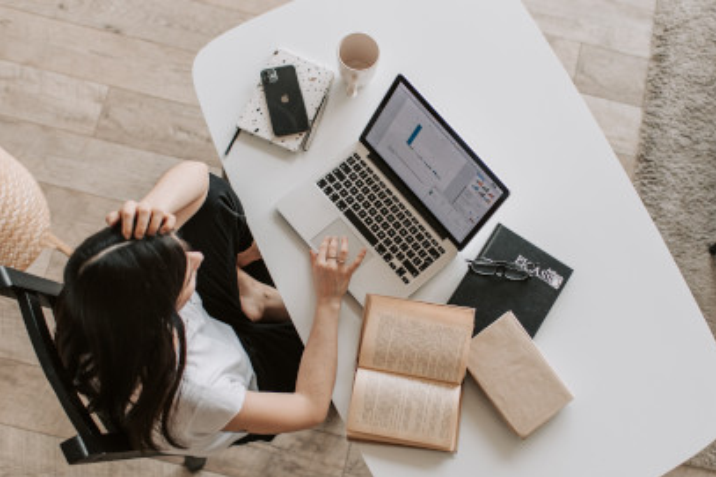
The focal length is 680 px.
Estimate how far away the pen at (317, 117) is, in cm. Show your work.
Edges: (328, 90), (303, 151)
Actual span across the line of sight ≈ 12.8 cm
Apparent span = √((328 − 303)² + (151 − 90)²) = 66 px
Depth = focal length × actual span ÷ apparent span = 680 × 12.8 ÷ 66 = 131.9 cm
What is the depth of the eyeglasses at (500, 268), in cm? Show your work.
Edges: (467, 263), (533, 274)
Actual span across the line of sight ≈ 12.3 cm
Apparent span = √((533 − 467)² + (274 − 263)²) = 67 px
Depth = focal length × actual span ÷ apparent span = 680 × 12.3 ÷ 67 = 124.8 cm
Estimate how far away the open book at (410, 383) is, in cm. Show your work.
Edges: (418, 300), (398, 446)
Actual span across the line of sight ≈ 25.4 cm
Apparent span = √((418 − 398)² + (446 − 300)²) = 147 px
Depth = focal length × actual span ÷ apparent span = 680 × 25.4 ÷ 147 = 117.5 cm
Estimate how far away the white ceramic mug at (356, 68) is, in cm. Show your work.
Edges: (352, 32), (355, 95)
Actual span across the line of sight ≈ 12.0 cm
Apparent span = √((355 − 352)² + (95 − 32)²) = 63 px
Depth = focal length × actual span ÷ apparent span = 680 × 12.0 ÷ 63 = 129.5 cm
